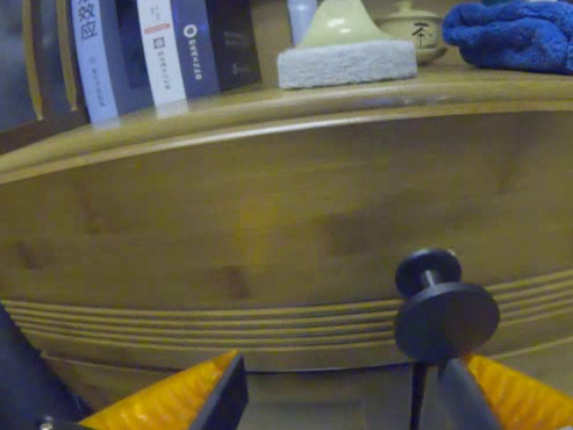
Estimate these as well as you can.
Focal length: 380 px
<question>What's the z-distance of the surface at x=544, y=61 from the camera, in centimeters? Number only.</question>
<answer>16</answer>
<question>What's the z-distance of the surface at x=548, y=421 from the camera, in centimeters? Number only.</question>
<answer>7</answer>
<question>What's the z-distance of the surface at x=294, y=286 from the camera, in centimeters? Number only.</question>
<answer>16</answer>
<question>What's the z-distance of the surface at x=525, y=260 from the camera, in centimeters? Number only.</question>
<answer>14</answer>
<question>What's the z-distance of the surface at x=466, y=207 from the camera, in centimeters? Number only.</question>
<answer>13</answer>
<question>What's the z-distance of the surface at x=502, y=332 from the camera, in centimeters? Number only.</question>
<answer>16</answer>
